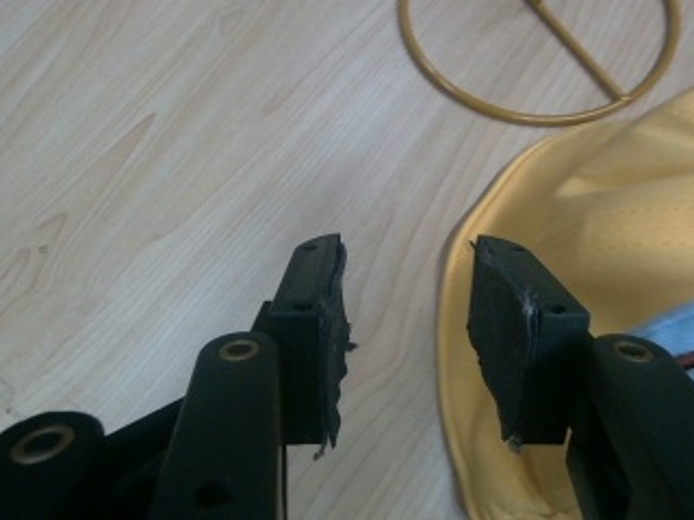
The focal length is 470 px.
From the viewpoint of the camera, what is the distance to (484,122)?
0.255 m

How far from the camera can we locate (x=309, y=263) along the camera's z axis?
0.317 feet

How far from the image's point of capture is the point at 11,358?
23.5 centimetres

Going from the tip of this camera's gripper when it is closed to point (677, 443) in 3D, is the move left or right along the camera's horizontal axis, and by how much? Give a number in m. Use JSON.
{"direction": "right", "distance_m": 0.023}

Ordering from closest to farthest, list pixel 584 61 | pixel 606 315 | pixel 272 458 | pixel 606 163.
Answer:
pixel 272 458 → pixel 606 315 → pixel 606 163 → pixel 584 61

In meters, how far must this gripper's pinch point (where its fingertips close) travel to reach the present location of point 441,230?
0.133

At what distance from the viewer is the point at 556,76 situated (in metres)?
0.261

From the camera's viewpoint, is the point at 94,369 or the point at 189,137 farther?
the point at 189,137

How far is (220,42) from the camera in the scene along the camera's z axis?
28.3 cm

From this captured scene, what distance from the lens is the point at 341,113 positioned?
26.3 centimetres

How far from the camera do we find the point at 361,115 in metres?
0.261

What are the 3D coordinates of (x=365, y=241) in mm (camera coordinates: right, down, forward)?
(10, -9, 239)

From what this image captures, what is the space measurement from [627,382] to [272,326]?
5.3 centimetres

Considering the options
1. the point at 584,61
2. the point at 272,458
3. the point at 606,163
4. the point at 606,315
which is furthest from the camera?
the point at 584,61

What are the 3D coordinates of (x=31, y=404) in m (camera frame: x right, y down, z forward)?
(-0.150, 0.069, 0.228)

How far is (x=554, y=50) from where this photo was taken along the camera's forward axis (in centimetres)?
26.5

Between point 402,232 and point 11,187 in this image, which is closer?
point 402,232

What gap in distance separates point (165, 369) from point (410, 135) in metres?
0.173

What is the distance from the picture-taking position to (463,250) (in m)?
0.226

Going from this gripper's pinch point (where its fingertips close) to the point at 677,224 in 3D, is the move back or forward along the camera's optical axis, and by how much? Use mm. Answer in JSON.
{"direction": "forward", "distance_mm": 19}

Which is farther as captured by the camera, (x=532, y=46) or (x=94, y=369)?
(x=532, y=46)

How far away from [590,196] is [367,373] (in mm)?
122

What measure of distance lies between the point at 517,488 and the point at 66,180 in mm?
267

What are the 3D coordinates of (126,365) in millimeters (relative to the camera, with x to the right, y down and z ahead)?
(-106, 51, 230)

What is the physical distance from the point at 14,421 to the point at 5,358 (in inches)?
1.22

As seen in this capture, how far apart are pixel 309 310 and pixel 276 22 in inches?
10.17

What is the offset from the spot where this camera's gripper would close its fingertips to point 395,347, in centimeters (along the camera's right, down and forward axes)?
(0.9, 3.9, 11.1)
